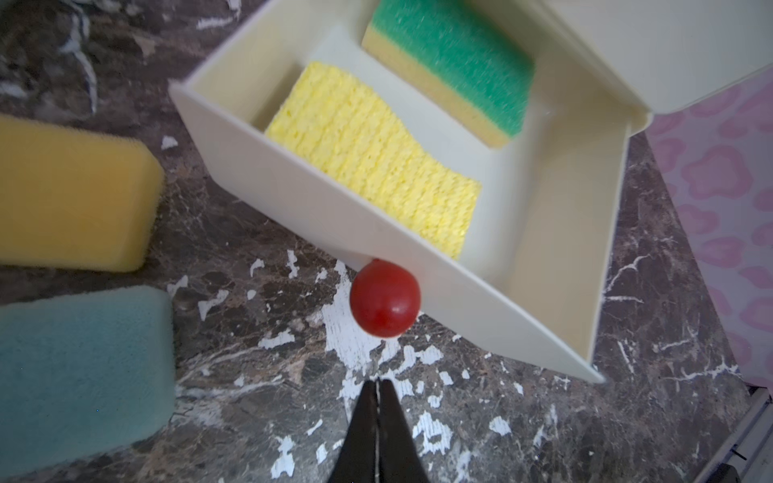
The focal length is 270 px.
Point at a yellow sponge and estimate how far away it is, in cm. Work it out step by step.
Location: (376, 174)
Opposite edges: (290, 93), (472, 213)
Apparent size = √((472 − 290)² + (213 − 93)²) = 218 px
Physical size ≈ 10.9 cm
Depth = focal length × physical size / apparent size = 270 × 10.9 / 218 = 13.5 cm
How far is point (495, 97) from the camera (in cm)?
17.7
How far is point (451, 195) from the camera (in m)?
0.149
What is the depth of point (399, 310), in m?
0.105
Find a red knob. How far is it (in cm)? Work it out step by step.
Location: (385, 302)
Opposite edges: (368, 333), (401, 267)
Apparent size = √((401 − 368)² + (333 − 267)²) = 74 px
Physical size ≈ 2.8 cm
Depth = focal length × physical size / apparent size = 270 × 2.8 / 74 = 10.2 cm
